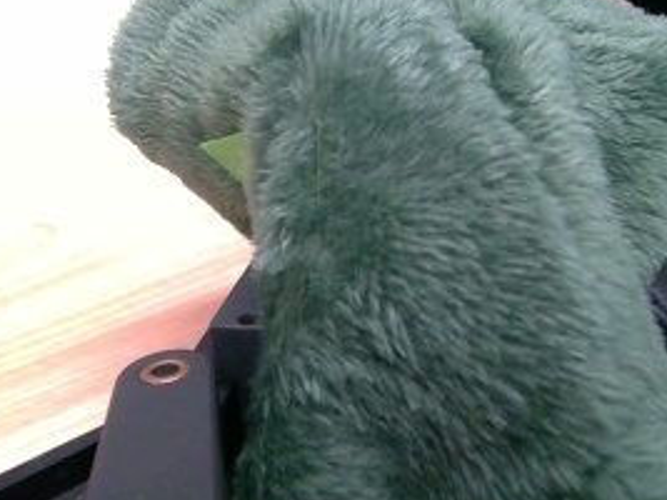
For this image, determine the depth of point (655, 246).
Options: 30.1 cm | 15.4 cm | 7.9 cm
7.9 cm
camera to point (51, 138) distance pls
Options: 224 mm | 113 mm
224 mm
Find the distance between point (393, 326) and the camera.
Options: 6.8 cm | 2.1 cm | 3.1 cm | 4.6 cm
6.8 cm
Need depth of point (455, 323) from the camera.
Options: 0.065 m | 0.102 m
0.065 m
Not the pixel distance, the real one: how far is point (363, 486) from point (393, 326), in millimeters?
21 mm
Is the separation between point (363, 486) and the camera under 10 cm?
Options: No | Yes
Yes
